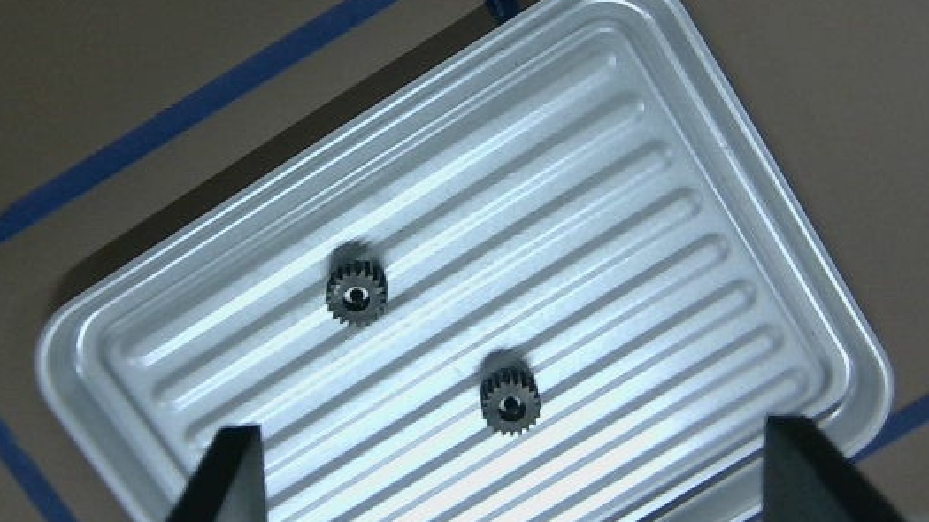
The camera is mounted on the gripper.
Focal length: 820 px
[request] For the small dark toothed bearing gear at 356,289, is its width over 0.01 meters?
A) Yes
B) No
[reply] A)
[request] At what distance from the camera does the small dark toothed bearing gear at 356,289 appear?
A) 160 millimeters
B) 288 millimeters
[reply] B)
